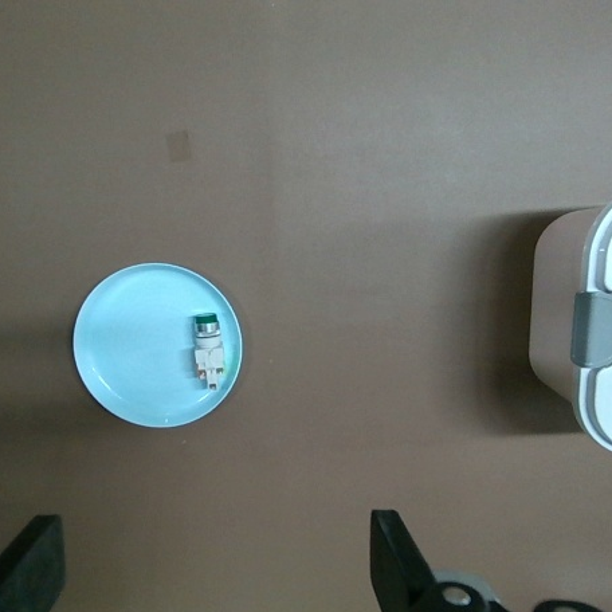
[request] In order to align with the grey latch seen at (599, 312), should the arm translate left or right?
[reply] From what I can see, right.
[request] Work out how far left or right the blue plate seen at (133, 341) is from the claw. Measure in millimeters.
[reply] I'd say 123 mm left.
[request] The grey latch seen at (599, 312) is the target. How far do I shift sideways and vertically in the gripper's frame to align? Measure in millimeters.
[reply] Move the gripper 296 mm right and 52 mm up.
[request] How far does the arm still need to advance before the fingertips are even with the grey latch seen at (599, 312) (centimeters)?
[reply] 26.8 cm forward.
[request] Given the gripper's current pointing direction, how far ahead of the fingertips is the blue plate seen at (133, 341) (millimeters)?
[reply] Around 416 mm forward.
